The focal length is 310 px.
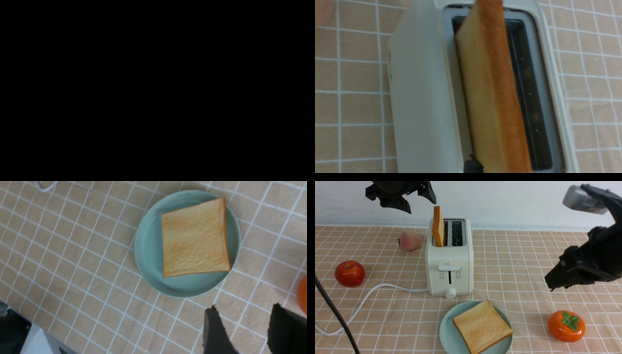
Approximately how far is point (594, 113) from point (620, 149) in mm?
75

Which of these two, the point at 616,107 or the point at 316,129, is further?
the point at 616,107

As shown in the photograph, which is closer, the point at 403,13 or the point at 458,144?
the point at 458,144

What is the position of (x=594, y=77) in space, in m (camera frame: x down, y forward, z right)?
(-0.014, 0.559, 0.216)

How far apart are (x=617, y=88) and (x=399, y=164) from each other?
426 mm

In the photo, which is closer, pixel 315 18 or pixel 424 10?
pixel 424 10

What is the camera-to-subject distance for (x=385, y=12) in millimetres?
422

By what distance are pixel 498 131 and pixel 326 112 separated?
239 millimetres

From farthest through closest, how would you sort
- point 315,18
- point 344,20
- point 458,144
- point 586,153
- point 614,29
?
point 614,29
point 586,153
point 344,20
point 315,18
point 458,144

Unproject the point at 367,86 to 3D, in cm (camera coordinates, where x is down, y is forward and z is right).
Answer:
(0.0, 38.1, -12.5)

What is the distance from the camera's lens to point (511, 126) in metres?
0.198

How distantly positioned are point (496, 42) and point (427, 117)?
0.266ft

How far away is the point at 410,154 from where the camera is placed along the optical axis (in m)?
0.288

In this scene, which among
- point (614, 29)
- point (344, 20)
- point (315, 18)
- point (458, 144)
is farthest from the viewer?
point (614, 29)

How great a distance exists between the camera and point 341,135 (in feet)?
1.152

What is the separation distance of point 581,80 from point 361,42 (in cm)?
36.2

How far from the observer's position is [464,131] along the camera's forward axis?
0.784 feet

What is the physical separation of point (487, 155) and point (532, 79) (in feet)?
0.334

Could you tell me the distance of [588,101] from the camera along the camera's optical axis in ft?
1.758

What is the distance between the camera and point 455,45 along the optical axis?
260 millimetres

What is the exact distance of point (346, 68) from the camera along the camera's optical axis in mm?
377

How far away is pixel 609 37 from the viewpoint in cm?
60.7

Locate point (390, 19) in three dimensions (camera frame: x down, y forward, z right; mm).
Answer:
(-91, 423, -105)
